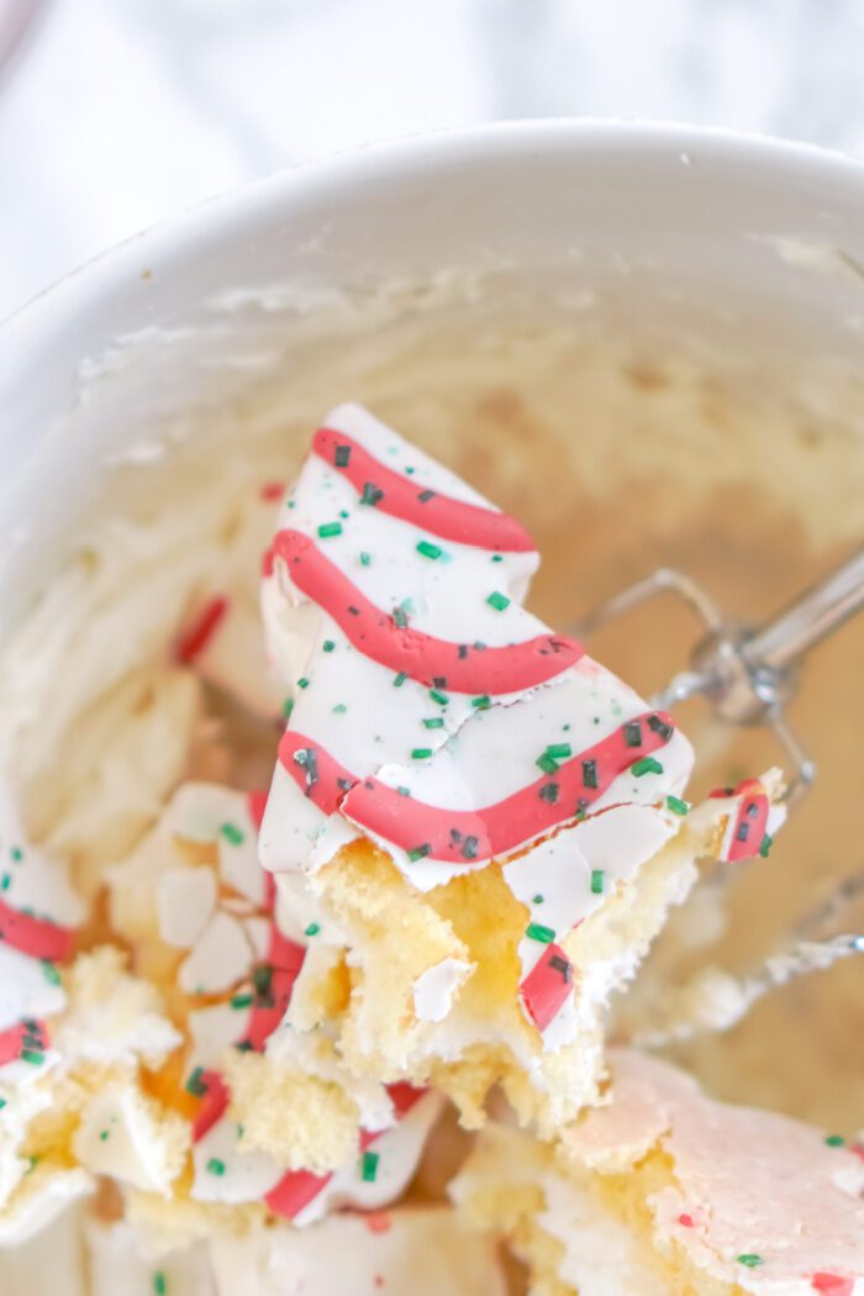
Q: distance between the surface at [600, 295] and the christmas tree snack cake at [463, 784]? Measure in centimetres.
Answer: 5.7 cm
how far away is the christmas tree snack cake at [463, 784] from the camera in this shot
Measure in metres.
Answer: 0.179 m
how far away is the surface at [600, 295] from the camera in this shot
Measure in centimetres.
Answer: 20.4 cm
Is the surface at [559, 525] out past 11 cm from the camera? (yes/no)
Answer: yes
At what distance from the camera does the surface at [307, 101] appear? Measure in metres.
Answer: 0.231 m
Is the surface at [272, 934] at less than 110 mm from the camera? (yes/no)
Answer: no
